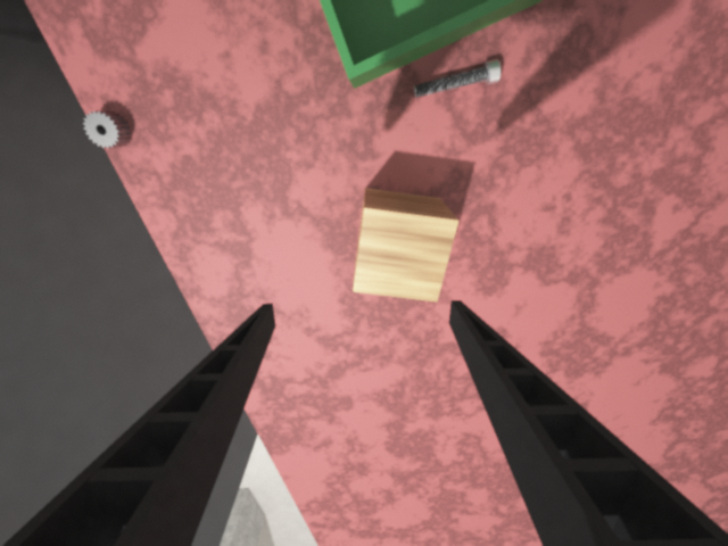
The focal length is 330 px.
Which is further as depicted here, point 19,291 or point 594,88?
point 19,291

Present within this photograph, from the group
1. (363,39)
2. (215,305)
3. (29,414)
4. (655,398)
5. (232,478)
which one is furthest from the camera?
(232,478)

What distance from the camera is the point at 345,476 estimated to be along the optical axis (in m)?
0.379

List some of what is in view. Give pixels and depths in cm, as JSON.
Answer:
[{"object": "bolt", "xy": [461, 80], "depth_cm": 19.7}, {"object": "block", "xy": [403, 245], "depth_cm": 19.5}, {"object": "gear", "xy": [107, 129], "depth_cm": 20.7}]

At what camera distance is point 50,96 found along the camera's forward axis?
48.7 cm

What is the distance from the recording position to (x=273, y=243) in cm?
25.4

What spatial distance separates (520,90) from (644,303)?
0.205m

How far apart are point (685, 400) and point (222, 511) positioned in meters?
0.793

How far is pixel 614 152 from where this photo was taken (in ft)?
0.729

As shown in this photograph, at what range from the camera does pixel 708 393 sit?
316mm

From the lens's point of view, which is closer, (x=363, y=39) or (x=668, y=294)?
(x=363, y=39)

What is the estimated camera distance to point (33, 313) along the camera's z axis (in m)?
0.409

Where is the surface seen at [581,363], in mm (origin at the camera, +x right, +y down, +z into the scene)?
(200, 83, 302)

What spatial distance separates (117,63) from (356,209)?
0.173 meters

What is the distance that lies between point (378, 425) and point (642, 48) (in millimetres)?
361

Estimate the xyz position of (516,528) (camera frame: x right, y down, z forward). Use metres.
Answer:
(0.196, 0.327, 0.421)

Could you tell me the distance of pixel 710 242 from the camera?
0.249m

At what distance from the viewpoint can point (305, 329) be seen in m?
0.289
